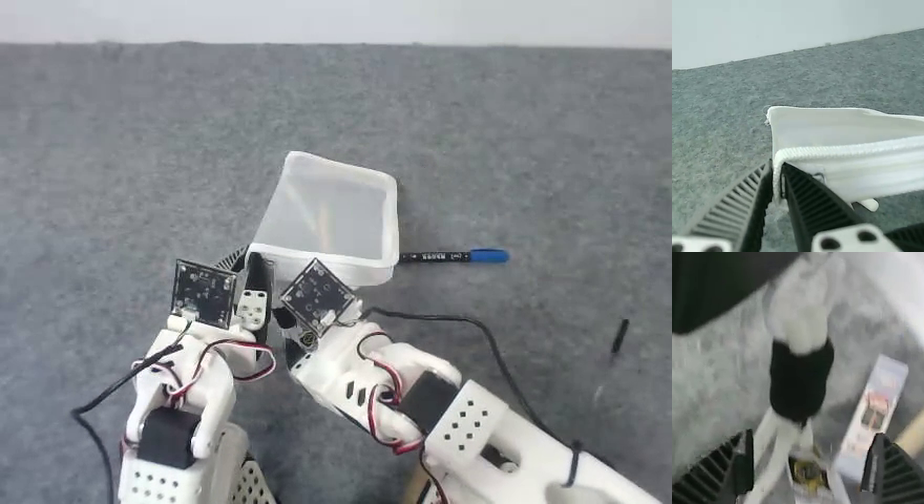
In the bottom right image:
1. From where this photo was taken, how far away is the small box at (871,406)? (in centimeters) Just the number.
18.4
2. Determine the length of the small box at (871,406). (in centimeters) Just the number.
6.3
